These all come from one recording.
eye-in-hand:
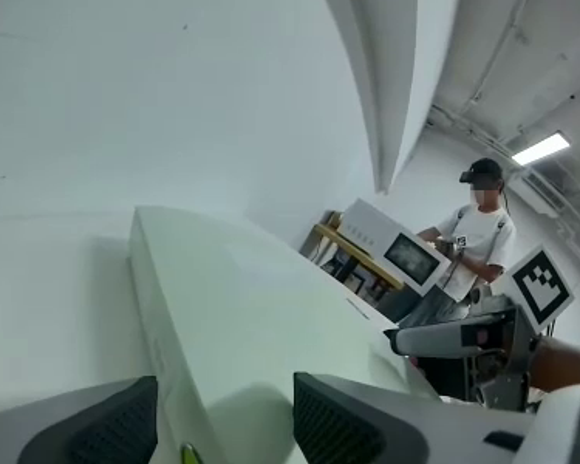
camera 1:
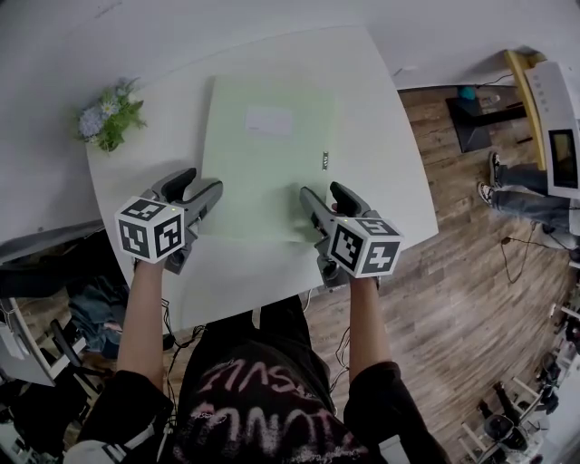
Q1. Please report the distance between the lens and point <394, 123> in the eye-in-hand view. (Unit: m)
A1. 1.38

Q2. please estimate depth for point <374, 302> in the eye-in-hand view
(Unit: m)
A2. 3.42

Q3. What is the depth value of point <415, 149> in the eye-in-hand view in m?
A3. 4.54

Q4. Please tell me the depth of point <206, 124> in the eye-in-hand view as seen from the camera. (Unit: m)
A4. 0.36

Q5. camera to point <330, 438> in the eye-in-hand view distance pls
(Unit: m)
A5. 0.06

